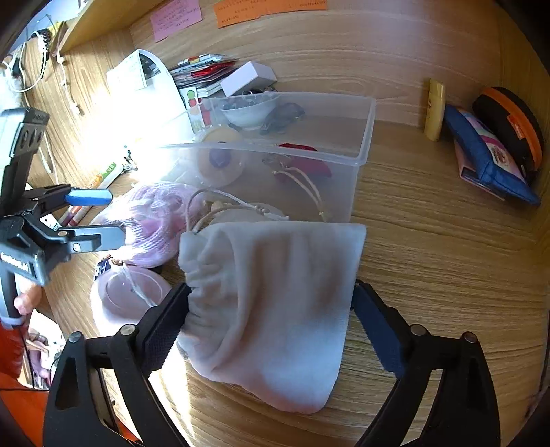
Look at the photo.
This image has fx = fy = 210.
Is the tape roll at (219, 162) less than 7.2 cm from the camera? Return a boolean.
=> false
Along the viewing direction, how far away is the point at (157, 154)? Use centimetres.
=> 20.2 cm
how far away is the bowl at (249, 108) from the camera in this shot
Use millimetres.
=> 280 mm
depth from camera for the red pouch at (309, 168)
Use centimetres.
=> 13.3 cm
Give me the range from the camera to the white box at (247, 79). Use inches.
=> 11.1 in
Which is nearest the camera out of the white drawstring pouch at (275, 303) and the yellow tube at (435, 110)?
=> the white drawstring pouch
